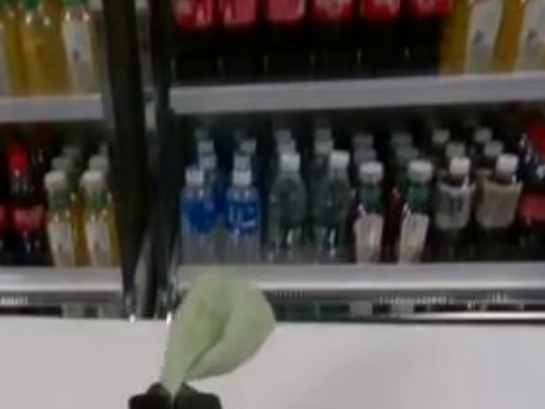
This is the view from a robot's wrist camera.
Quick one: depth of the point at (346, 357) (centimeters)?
36.7 centimeters
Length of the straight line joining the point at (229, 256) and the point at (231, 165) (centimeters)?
17.1 centimeters
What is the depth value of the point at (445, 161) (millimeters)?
1182 millimeters
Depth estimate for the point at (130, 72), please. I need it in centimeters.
95.9 centimeters
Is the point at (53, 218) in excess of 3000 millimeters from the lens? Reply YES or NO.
NO
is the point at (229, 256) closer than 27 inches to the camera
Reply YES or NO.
NO
